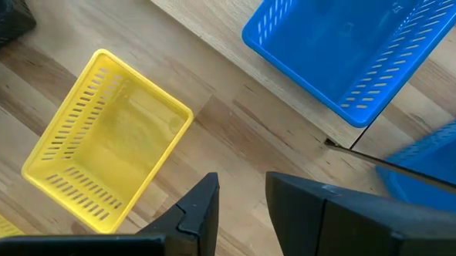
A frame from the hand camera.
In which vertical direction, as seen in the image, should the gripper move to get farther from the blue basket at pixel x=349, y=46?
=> down
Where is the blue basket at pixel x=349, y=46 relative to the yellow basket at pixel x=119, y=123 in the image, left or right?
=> right
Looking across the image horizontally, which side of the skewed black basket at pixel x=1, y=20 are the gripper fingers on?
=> right
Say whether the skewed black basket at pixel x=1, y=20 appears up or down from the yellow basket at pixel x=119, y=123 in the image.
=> up
